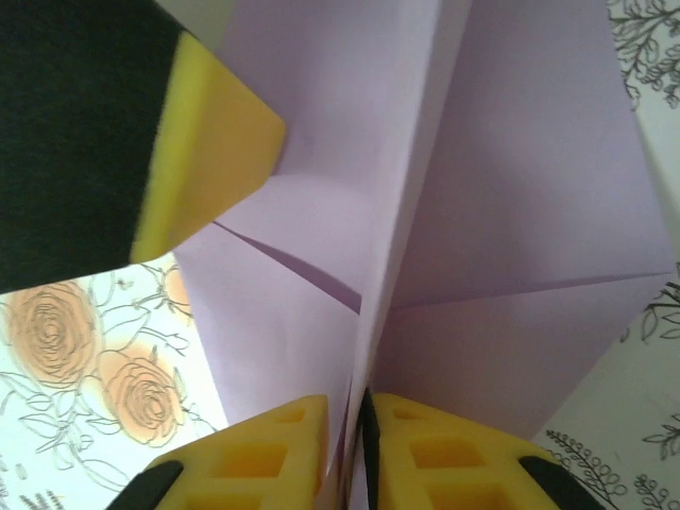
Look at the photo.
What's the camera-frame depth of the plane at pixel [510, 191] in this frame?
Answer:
About 8.8 cm from the camera.
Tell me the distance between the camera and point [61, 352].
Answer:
That's 13.3 cm.
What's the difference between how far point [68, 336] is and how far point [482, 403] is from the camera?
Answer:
Point [68, 336] sits 3.8 cm further back.
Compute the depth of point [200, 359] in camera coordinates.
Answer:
It's roughly 11.6 cm from the lens.
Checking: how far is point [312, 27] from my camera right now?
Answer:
About 9.6 cm from the camera.
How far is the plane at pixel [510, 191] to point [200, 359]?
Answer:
approx 9.2 cm
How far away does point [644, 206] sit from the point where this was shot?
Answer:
I'd say 8.1 cm.
